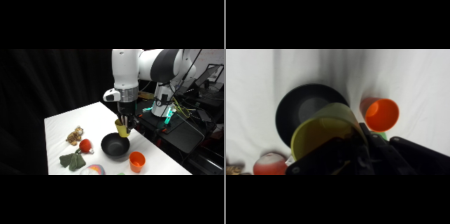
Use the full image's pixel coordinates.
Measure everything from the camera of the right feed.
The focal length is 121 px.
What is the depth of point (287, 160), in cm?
34.8
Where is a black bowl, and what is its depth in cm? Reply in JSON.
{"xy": [301, 107], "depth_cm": 32.0}
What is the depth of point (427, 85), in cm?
35.2
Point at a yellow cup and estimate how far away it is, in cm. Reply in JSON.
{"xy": [323, 132], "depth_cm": 18.6}
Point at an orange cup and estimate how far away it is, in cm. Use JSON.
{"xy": [381, 114], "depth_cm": 32.0}
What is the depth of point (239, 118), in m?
0.318
